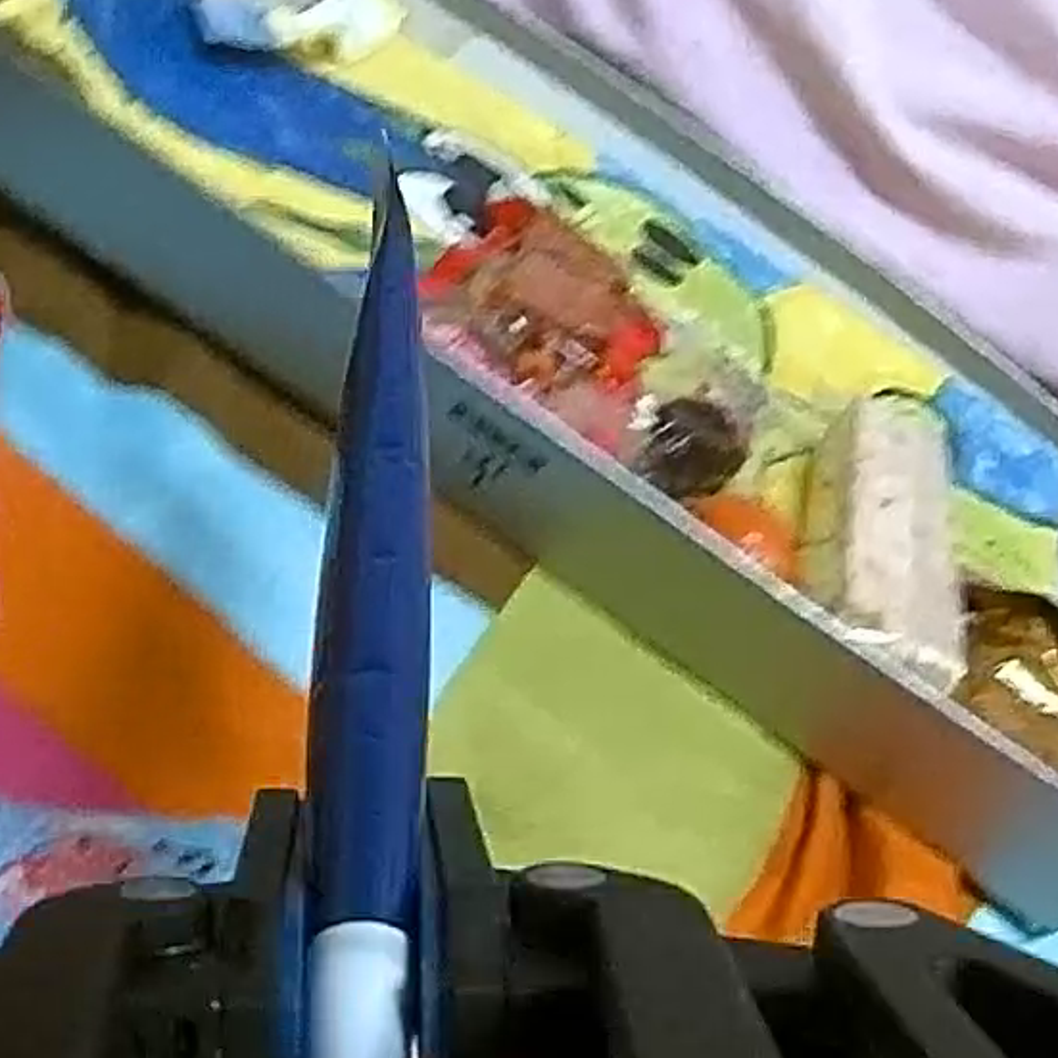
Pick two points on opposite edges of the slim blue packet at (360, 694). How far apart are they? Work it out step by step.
Actual span ≈ 1.1 cm
Endpoints: (311, 692), (428, 697)
Span in the image = sqrt((428 - 311)^2 + (697 - 692)^2) = 117 px
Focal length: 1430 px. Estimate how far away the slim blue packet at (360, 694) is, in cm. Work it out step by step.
Distance from the camera = focal length * actual span / span in the image = 1430 * 1.1 / 117 = 13.4 cm
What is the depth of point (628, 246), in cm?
48.6
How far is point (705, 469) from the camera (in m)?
0.367
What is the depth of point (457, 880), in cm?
11.1
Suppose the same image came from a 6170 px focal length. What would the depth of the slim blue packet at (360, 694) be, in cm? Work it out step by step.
Distance from the camera = focal length * actual span / span in the image = 6170 * 1.1 / 117 = 58.0 cm
